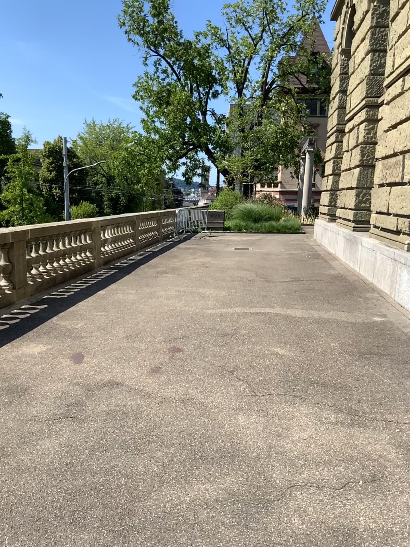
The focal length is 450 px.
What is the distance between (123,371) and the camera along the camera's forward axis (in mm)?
3963

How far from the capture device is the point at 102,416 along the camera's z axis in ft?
10.6

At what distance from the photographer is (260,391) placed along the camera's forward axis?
3.60m

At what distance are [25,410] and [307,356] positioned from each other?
2519mm

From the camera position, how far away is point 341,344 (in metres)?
4.69

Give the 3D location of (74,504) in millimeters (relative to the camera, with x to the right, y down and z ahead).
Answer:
(-652, 1192, 2289)

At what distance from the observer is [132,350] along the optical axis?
15.2 ft

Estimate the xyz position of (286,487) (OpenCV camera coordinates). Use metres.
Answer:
(0.44, 1.17, 2.42)

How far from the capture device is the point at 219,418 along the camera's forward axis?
3.16 m

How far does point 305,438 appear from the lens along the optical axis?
289 centimetres

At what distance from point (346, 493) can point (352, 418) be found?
83 centimetres

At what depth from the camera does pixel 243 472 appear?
256cm

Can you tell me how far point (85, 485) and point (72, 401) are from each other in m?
1.12

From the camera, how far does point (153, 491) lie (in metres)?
2.39

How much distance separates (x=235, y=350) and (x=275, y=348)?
413 millimetres

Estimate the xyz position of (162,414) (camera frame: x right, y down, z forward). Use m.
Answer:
(-0.30, 1.04, 3.23)

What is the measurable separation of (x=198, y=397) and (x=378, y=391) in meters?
1.41
